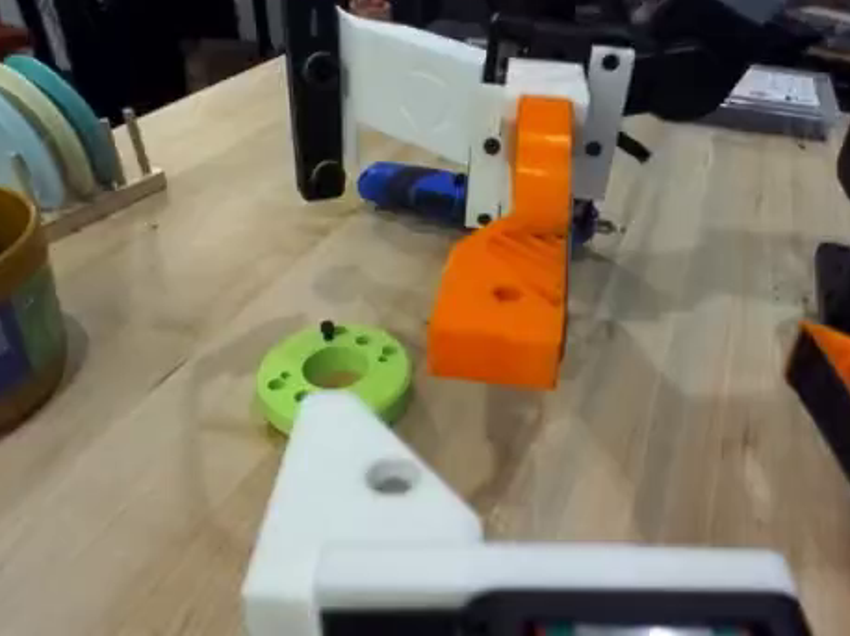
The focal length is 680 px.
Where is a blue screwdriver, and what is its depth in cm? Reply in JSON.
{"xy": [414, 190], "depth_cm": 56.3}
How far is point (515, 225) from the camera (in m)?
0.233
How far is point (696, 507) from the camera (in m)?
0.351
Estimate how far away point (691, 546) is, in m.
0.332
